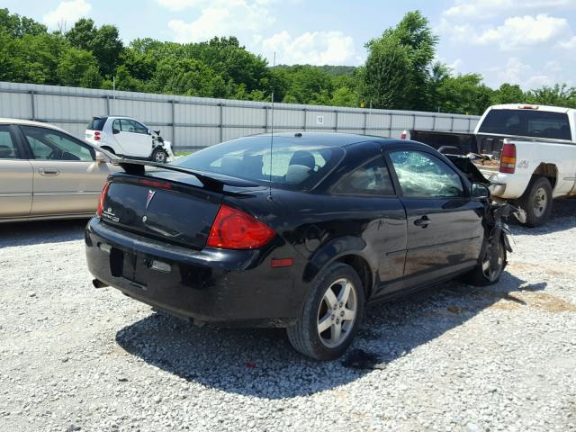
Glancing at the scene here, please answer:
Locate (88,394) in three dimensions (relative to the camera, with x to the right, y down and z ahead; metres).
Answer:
(-1.14, 1.02, 3.19)

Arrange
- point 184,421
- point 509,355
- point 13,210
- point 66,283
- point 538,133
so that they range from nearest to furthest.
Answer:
point 184,421 → point 509,355 → point 66,283 → point 13,210 → point 538,133

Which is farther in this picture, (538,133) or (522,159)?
(538,133)

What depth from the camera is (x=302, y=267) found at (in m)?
3.42

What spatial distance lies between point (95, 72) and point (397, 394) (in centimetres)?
5118

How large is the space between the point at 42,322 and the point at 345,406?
2419mm

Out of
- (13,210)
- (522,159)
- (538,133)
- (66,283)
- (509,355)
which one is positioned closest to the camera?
(509,355)

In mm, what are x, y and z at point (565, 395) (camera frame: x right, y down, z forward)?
(1728, 1117, 3471)

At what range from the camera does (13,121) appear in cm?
707

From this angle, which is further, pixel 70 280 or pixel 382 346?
pixel 70 280

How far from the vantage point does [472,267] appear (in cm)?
535

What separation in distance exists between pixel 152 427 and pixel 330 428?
931mm

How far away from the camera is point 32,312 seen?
173 inches

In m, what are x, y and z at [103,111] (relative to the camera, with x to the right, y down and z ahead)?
(-7.49, -4.24, 22.58)

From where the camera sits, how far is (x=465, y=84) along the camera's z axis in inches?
3059

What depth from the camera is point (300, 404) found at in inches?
126

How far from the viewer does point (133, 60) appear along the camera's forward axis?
6875 centimetres

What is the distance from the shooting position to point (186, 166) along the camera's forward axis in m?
4.37

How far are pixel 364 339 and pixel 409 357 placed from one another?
1.34 ft

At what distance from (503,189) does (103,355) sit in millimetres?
6901

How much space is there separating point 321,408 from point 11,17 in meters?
88.0

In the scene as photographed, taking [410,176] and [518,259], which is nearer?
[410,176]

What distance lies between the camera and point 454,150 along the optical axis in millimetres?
9758
